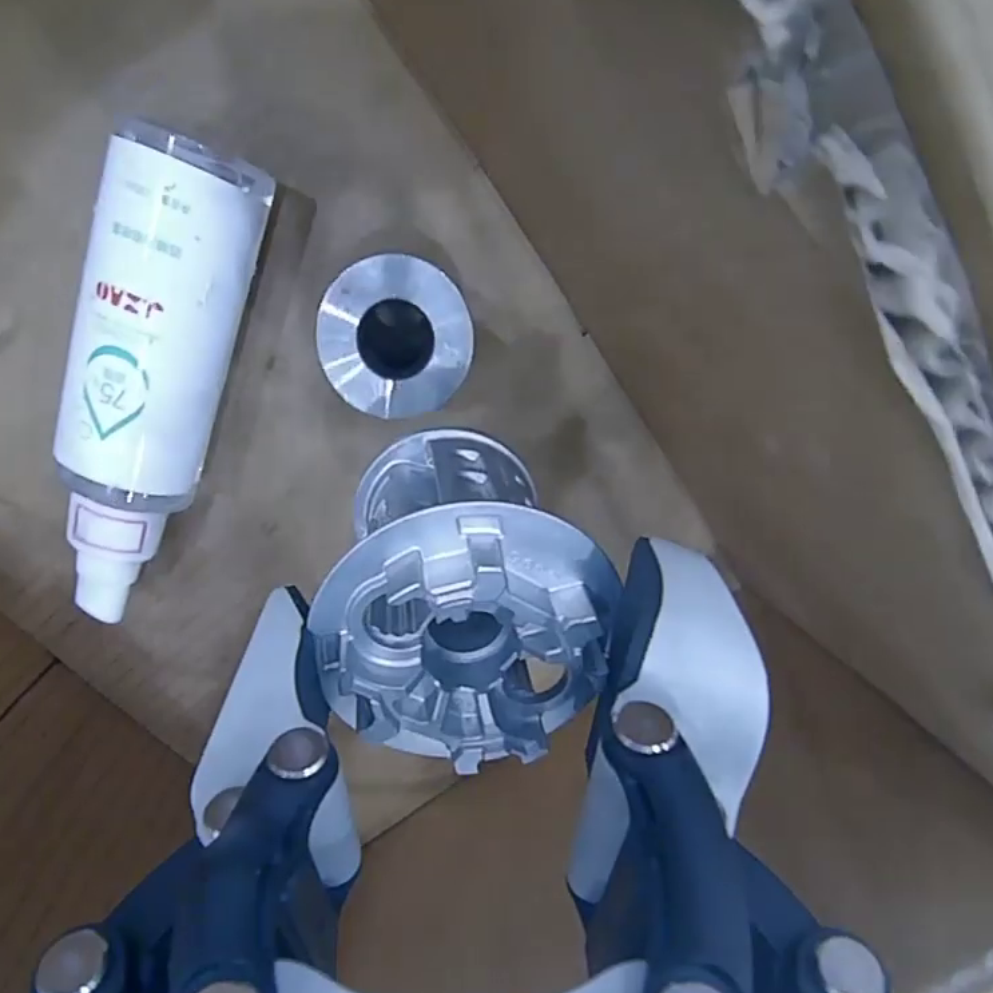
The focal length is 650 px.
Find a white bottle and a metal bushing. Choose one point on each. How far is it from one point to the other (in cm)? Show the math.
White bottle: pixel (157, 353), depth ≈ 17.2 cm
Metal bushing: pixel (394, 330), depth ≈ 19.7 cm
Offset in the image plane ≈ 6.2 cm
Depth offset = 19.7 - 17.2 = 2.5 cm
Distance = √(offset in the image plane² + depth offset²) = √(6.2² + 2.5²) = 6.7 cm
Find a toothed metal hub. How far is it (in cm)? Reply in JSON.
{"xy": [456, 636], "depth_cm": 11.9}
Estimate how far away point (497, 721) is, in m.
0.120
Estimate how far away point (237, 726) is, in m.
0.098
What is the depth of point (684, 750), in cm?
8.5
